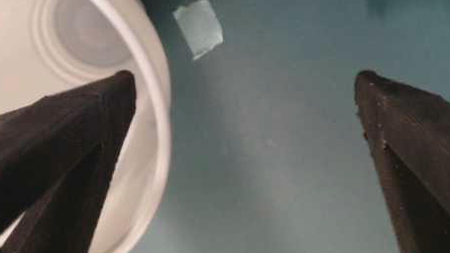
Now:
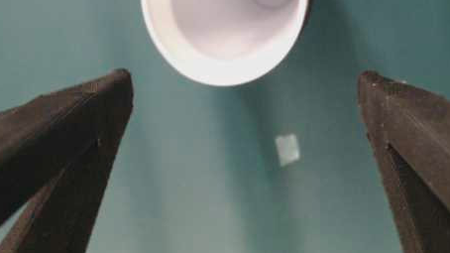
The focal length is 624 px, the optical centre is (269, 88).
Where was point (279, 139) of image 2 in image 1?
[180, 11]
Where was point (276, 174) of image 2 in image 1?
[193, 77]
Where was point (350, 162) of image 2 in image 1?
[328, 28]
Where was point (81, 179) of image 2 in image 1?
on the gripper
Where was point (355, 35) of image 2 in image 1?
out of view
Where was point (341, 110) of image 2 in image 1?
out of view
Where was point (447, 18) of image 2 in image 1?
out of view
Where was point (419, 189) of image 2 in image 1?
on the gripper
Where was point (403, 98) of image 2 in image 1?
on the gripper
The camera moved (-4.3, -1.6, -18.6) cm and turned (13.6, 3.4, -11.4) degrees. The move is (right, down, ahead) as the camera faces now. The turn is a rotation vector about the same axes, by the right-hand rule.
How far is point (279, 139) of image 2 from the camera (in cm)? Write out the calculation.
In image 1: (180, 11)
Lens distortion: small
Without the rotation = (180, 11) rotated by (-13.6, -3.4, 11.4) degrees = (145, 139)
Parallax in x = 145 − 279 = -134 px
Pixels from centre = 145 − 269 = -124 px
Depth = (focal length × move right − pixels from centre × move ahead) / parallax = (624 × (-4.3) − (-124) × (-18.6)) / (-134) = (-2683.2 − 2306.4) / (-134) = -4989.6 / (-134) = 37.2 cm
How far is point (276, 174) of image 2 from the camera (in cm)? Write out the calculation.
In image 1: (193, 77)
Lens distortion: small
Without the rotation = (193, 77) rotated by (-13.6, -3.4, 11.4) degrees = (142, 208)
Parallax in x = 142 − 276 = -134 px
Pixels from centre = 142 − 269 = -127 px
Depth = (focal length × move right − pixels from centre × move ahead) / parallax = (624 × (-4.3) − (-127) × (-18.6)) / (-134) = (-2683.2 − 2362.2) / (-134) = -5045.4 / (-134) = 37.7 cm
